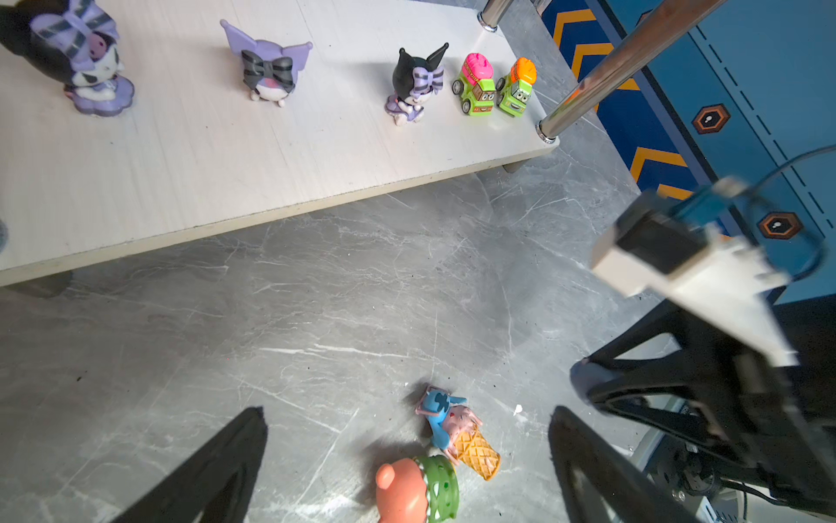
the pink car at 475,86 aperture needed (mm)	44
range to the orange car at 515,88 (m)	0.315
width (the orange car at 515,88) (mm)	40
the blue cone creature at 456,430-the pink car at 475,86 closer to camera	blue cone creature
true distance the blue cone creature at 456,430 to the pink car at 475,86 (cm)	29.5
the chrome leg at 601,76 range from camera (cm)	28.8
